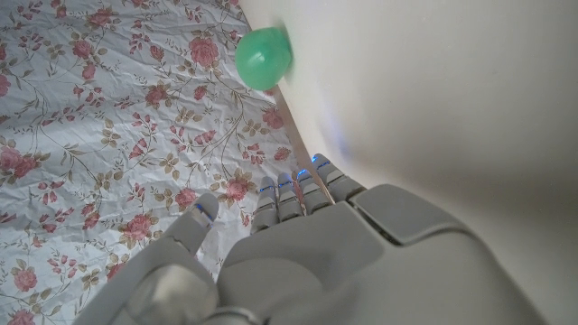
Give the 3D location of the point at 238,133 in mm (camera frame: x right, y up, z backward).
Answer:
(-122, 83, -539)

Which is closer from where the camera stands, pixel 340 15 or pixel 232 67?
pixel 340 15

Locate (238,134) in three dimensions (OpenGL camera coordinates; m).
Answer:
(-0.121, 0.079, -0.538)

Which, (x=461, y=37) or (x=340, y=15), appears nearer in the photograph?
(x=461, y=37)

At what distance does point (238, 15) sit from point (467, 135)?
2.287 ft

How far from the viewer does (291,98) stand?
0.33 m

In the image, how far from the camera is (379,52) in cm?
11.7

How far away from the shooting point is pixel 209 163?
1.691 ft

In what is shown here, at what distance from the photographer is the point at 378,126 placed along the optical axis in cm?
14.0

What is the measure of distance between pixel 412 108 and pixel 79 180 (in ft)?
2.28

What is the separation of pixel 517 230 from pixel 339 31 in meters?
0.14

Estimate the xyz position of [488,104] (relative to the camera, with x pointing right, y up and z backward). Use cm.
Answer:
(7.5, 2.1, -7.5)

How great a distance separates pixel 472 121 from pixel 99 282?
0.66 metres

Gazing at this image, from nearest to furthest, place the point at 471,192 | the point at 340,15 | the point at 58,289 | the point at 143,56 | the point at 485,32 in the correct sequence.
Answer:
the point at 485,32, the point at 471,192, the point at 340,15, the point at 58,289, the point at 143,56

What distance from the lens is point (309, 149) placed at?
1.089 feet

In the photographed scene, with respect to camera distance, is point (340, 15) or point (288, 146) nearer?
point (340, 15)

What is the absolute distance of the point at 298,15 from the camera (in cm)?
20.2

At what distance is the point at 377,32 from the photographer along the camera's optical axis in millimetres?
113

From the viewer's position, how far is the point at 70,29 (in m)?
0.56

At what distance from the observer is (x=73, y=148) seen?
1.690 ft

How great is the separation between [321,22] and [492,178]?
0.15m

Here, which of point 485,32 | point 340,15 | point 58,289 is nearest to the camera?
point 485,32

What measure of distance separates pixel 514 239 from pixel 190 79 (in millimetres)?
660
